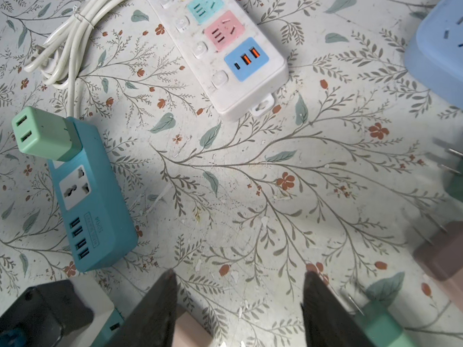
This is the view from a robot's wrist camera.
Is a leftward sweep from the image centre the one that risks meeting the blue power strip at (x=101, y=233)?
yes
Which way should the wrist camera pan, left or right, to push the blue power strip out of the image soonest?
right
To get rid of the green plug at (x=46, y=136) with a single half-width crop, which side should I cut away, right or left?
left
